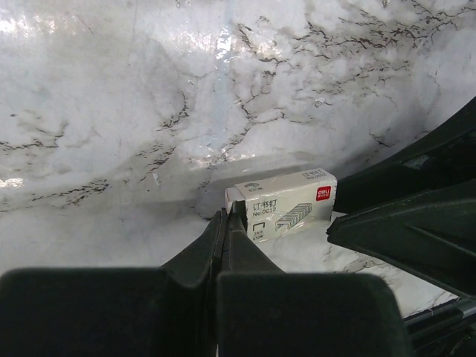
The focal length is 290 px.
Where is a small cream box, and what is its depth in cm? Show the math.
Position in the image: (286, 208)
Opposite edges: (277, 175), (288, 231)
Size in the image = √((288 − 277)² + (231 − 175)²) = 57 px
Actual size ≈ 3.1 cm
Depth = focal length × actual size / size in the image = 290 × 3.1 / 57 = 15.8 cm
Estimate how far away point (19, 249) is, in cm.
13.0
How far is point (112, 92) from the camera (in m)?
0.125
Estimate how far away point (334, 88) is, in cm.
17.2
